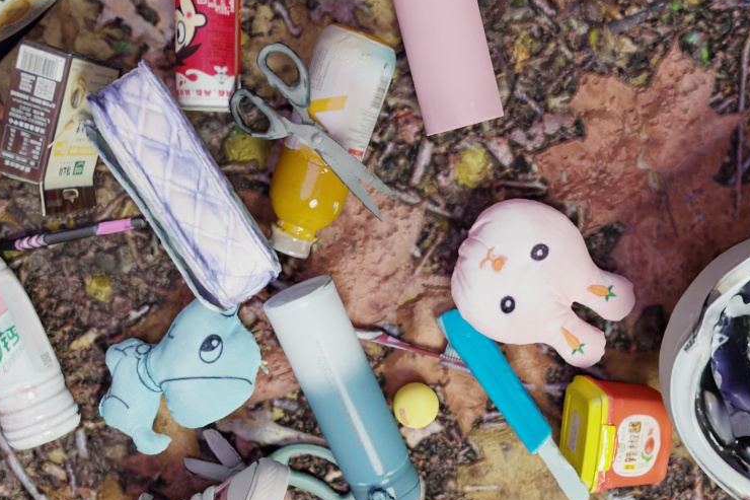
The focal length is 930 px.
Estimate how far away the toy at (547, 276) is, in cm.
79.1
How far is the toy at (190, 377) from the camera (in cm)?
82.8
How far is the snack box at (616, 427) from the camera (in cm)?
80.1
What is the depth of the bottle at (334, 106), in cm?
77.1
